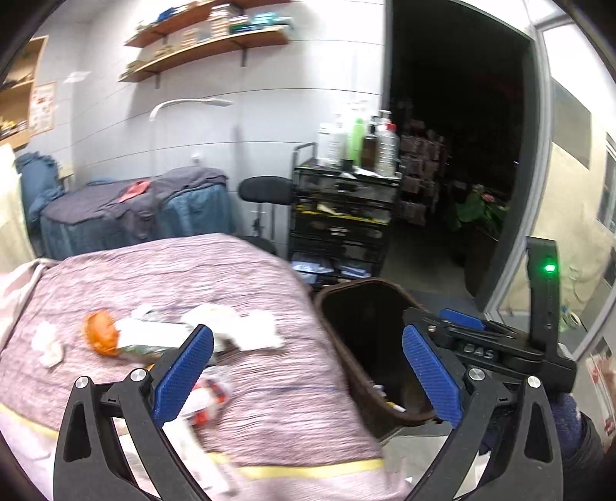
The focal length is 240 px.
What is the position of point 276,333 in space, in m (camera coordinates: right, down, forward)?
(-0.038, 0.085, 0.258)

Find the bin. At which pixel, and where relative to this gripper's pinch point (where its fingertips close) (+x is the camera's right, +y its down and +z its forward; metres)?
[370, 347], offset (0.156, 0.192, 0.434)

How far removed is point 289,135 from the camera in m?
1.108

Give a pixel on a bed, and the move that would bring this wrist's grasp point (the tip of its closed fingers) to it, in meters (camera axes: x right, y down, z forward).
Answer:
[200,278], offset (-0.175, -0.004, 0.222)

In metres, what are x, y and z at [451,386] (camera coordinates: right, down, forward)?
(0.048, 0.043, 0.061)

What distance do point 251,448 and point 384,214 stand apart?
734 mm

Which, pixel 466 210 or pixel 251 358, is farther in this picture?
pixel 466 210

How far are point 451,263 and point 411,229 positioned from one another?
2.850 feet

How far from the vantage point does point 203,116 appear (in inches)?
44.06

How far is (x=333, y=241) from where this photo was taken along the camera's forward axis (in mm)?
824

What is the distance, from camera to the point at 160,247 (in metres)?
0.426

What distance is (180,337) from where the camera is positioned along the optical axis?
0.233 m

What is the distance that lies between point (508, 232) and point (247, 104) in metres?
1.734

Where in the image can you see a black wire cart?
(343, 216)

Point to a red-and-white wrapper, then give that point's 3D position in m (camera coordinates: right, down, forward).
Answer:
(208, 397), at (-0.093, 0.127, 0.176)

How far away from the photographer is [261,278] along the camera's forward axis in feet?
1.202

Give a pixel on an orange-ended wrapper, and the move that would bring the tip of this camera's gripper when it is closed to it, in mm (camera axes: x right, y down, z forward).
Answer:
[127,339], offset (-214, 60, 75)

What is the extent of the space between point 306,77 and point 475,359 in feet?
4.199

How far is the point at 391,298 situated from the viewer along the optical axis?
48.7 centimetres

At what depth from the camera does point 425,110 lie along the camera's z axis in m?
2.251

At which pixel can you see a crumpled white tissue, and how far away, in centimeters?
[239, 324], 26.4 centimeters

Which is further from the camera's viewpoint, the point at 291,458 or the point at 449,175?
the point at 449,175

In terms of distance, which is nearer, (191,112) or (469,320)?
(469,320)
